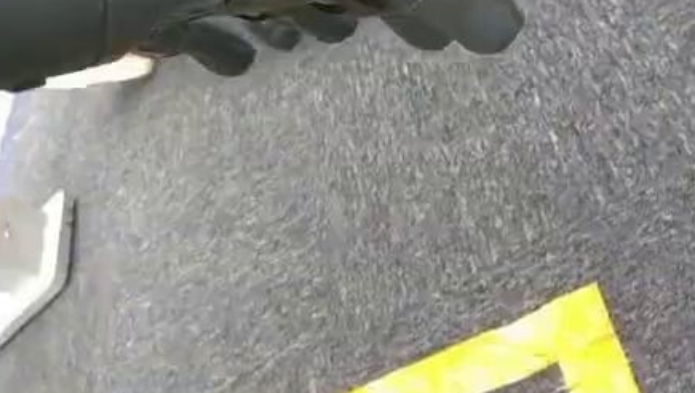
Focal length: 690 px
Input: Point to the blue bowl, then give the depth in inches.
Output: I can't see the blue bowl here.
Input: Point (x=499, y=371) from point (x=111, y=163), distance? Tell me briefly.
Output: From point (x=499, y=371) to point (x=111, y=163) it is 38.2 in.
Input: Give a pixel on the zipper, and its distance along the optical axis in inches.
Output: I can't tell, because I don't see any zipper.
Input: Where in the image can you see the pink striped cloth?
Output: I can't answer that: there isn't a pink striped cloth in the photo.
